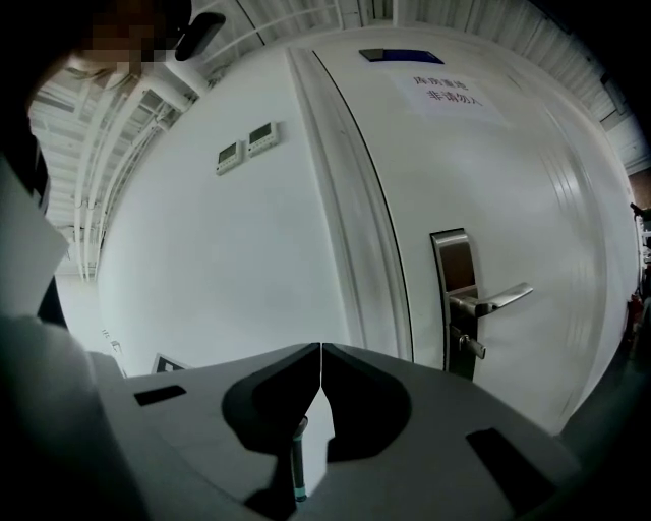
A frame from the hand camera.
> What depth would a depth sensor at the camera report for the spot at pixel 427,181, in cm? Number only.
23.1
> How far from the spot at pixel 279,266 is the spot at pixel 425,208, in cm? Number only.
28.9
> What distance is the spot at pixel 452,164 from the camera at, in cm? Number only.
21.9
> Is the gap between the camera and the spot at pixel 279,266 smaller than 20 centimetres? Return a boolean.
false
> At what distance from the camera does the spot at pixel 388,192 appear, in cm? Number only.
24.8
